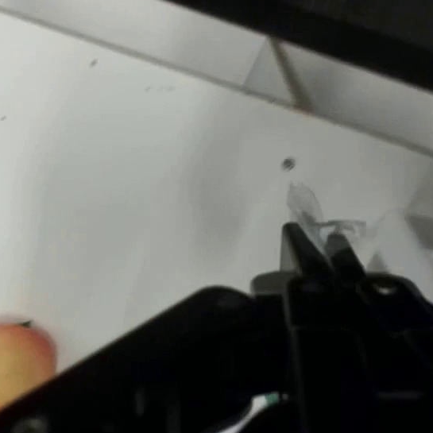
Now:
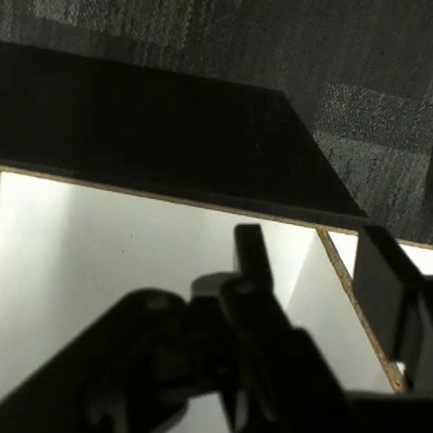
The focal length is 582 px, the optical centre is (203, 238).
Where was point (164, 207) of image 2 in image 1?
[400, 89]
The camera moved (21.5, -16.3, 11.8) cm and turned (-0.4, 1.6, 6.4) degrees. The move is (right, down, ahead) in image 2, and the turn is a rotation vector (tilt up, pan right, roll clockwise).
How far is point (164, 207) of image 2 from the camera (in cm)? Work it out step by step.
Same point in image 1: (400, 89)
Lens distortion: small
With the camera's turn undone = (400, 89) rotated by (0.4, -1.6, -6.4) degrees = (365, 66)
Shift in x = 365 - 164 = 201 px
Pixels from centre = 365 - 203 = 162 px
Depth = (focal length · move right - pixels from centre · move ahead) / shift = (582 · 21.5 - 162 · 11.8) / 201 = (12513 - 1911.6) / 201 = 10601.4 / 201 = 52.7 cm
